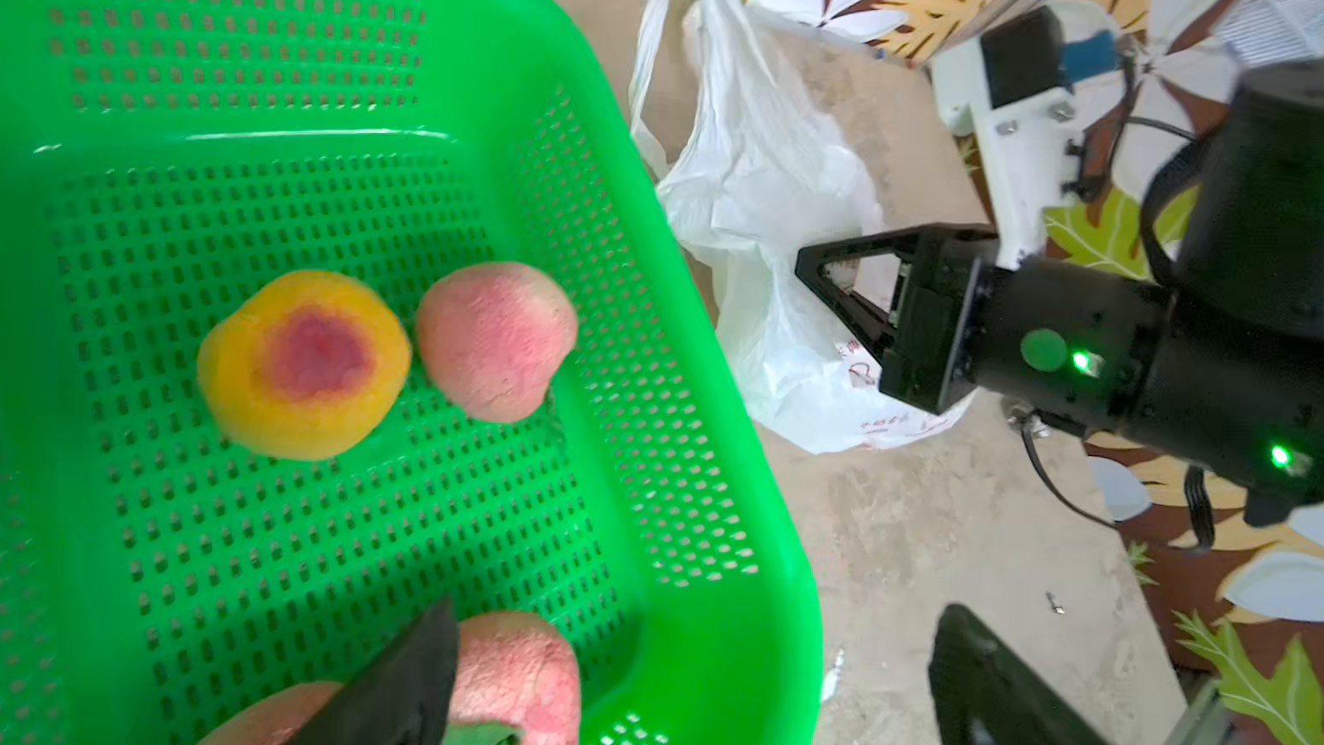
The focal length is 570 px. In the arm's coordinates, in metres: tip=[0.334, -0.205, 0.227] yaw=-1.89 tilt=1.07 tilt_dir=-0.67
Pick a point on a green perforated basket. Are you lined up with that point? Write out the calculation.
Green perforated basket: pixel (213, 92)
Where the gripper would land if lowered vertically: (484, 644)
Error right in the image ≈ -0.149 m
Error up in the image ≈ 0.205 m
Image right, in the arm's axes = (cos(yaw), sin(yaw)) = (cos(-1.89), sin(-1.89)) = (-0.314, -0.949)
Image up, in the arm's axes = (-sin(yaw), cos(yaw)) = (0.949, -0.314)
Move = error right × image right + error up × image up = -0.149 × (-0.314, -0.949) + 0.205 × (0.949, -0.314) = (0.241, 0.077) m
New position = tip + move = (0.334, -0.205) + (0.241, 0.077) = (0.575, -0.128) m
Distance to move = √(0.241² + 0.077²) = 0.253 m
Lined up (within 0.02 m)? 0.253 ≥ 0.02, so no
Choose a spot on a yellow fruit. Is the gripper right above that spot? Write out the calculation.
Yellow fruit: pixel (303, 361)
Where the gripper would land if lowered vertically: (484, 644)
Error right in the image ≈ -0.080 m
Error up in the image ≈ 0.083 m
Image right, in the arm's axes = (cos(yaw), sin(yaw)) = (cos(-1.89), sin(-1.89)) = (-0.314, -0.949)
Image up, in the arm's axes = (-sin(yaw), cos(yaw)) = (0.949, -0.314)
Move = error right × image right + error up × image up = -0.080 × (-0.314, -0.949) + 0.083 × (0.949, -0.314) = (0.104, 0.050) m
New position = tip + move = (0.334, -0.205) + (0.104, 0.050) = (0.438, -0.155) m
Distance to move = √(0.104² + 0.050²) = 0.115 m
Lined up (within 0.02 m)? 0.115 ≥ 0.02, so no
